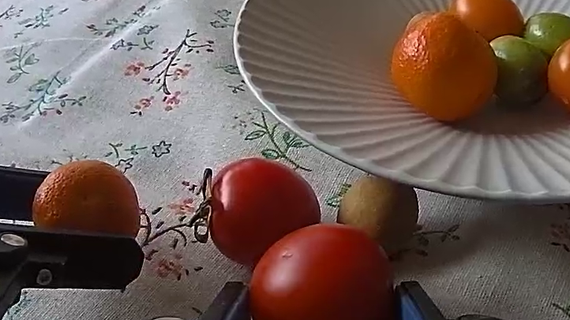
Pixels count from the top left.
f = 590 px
Q: If you convert top-origin pixel y to y-up coordinates using y' = height - y, which has the smaller y', the small brown oval fruit seen at (x=375, y=205) or the orange fruit seen at (x=441, y=62)?
A: The small brown oval fruit.
Q: Tapping the small brown oval fruit seen at (x=375, y=205) on its left edge sends it which way, away from the centre or toward the centre of the image?
A: Away from the centre.
